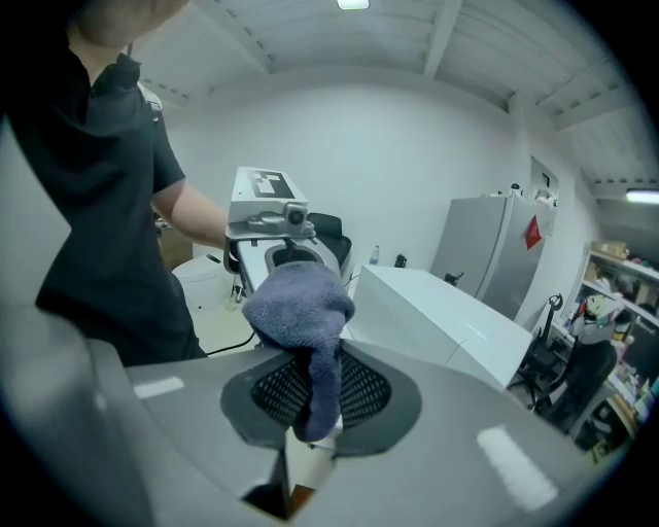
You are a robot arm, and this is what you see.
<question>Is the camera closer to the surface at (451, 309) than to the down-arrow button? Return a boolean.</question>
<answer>Down-arrow button not found.</answer>
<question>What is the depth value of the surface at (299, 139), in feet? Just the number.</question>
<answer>4</answer>
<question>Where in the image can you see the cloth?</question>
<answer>(300, 305)</answer>
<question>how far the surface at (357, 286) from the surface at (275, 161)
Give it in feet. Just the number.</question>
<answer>5</answer>
